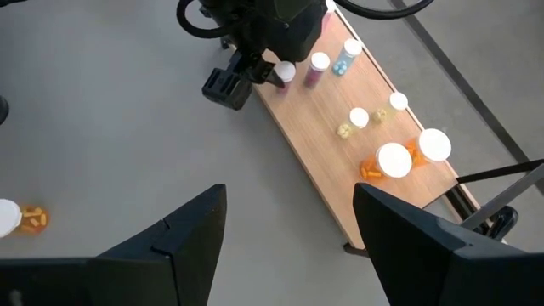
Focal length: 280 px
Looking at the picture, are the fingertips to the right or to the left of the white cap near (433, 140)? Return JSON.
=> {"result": "left"}
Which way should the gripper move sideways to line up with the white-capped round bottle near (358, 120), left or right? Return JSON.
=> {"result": "right"}
